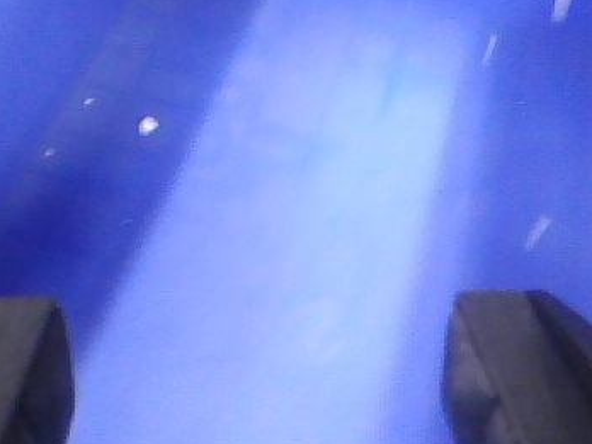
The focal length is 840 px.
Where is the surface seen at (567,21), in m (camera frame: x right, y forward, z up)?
(0.144, 0.450, 0.107)

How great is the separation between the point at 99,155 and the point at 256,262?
93 millimetres

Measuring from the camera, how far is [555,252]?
384 millimetres

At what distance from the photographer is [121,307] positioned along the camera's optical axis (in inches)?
13.78

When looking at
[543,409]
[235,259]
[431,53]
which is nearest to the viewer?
[543,409]

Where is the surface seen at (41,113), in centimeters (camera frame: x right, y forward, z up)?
(-11.8, 38.4, 5.0)

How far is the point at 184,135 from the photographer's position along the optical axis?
0.404m

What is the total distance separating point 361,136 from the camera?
0.413 m

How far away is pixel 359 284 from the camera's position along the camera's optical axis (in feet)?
1.204

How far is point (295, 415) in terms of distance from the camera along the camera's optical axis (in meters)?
0.333

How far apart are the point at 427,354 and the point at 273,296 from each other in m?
0.066

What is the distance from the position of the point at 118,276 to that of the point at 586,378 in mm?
283

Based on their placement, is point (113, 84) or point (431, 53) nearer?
point (113, 84)

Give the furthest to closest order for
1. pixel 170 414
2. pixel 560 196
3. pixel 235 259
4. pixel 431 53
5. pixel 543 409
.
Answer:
pixel 431 53, pixel 560 196, pixel 235 259, pixel 170 414, pixel 543 409

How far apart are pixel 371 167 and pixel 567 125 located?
104 millimetres

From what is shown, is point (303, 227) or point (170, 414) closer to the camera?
point (170, 414)

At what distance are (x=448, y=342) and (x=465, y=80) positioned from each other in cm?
34.8

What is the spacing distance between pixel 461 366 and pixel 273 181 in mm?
292

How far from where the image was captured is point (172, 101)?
41.5cm

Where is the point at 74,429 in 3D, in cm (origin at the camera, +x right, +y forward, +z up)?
(-8.3, 32.2, -7.7)

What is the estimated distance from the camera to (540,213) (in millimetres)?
396

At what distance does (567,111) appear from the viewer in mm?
432
